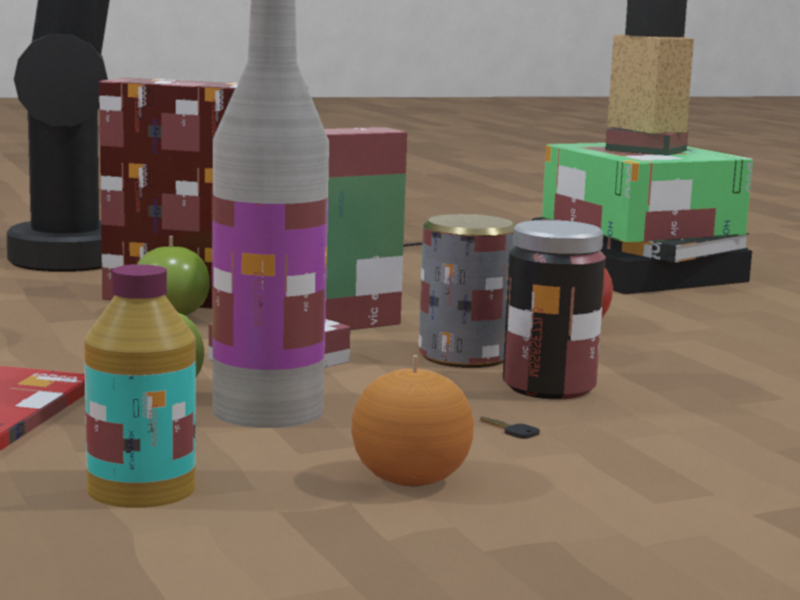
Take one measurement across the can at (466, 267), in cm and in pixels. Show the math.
Real span: about 12.1 cm
Endpoints: (463, 367), (469, 214)
Span in pixels = sqrt((469 - 463)^2 + (367 - 214)^2) = 153 px
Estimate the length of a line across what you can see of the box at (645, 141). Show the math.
Real span: about 8.3 cm
Endpoints: (606, 141), (686, 143)
Span in pixels = sqrt((686 - 606)^2 + (143 - 141)^2) = 80 px
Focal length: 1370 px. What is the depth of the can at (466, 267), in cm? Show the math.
Depth = focal length * real span / span in pixels = 1370 * 12.1 / 153 = 108.3 cm
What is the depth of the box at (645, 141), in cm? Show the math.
Depth = focal length * real span / span in pixels = 1370 * 8.3 / 80 = 142.1 cm
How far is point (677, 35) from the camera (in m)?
1.370
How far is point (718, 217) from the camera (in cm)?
138.0
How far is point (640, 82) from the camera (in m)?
1.381
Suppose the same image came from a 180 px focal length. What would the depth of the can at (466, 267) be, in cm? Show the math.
Depth = focal length * real span / span in pixels = 180 * 12.1 / 153 = 14.2 cm
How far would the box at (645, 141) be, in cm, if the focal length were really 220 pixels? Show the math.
Depth = focal length * real span / span in pixels = 220 * 8.3 / 80 = 22.8 cm
